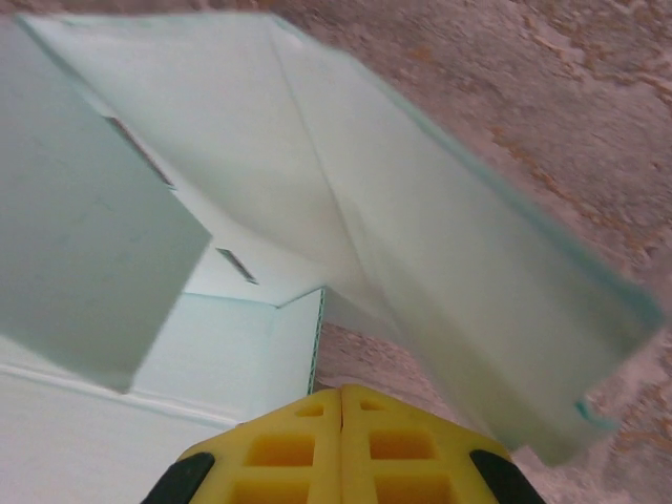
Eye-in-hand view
**What is the depth value of the spot at pixel x=585, y=88?**
about 16.4 centimeters

**Checking: how far is the spot at pixel x=274, y=66 from my camera right now?**
about 18.3 centimeters

**depth check: the spot at pixel x=278, y=95 beyond the spot at pixel x=447, y=446? Write 1 for yes and 0 for no.**
1

